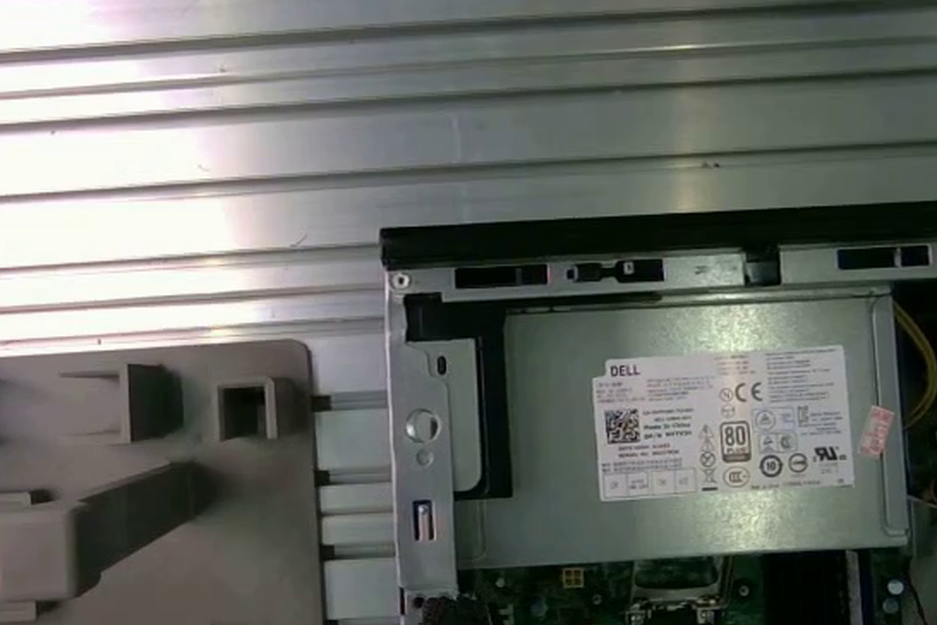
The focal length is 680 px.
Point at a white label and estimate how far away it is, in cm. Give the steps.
Location: (704, 423)
Endpoints: (595, 431), (849, 414)
Size in pixels = √((849 − 595)² + (431 − 414)²) = 255 px
Physical size ≈ 7.7 cm
Depth = focal length × physical size ÷ size in pixels = 680 × 7.7 ÷ 255 = 20.5 cm
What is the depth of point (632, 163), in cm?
36.8
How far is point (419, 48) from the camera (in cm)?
37.1
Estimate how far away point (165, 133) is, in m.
0.37
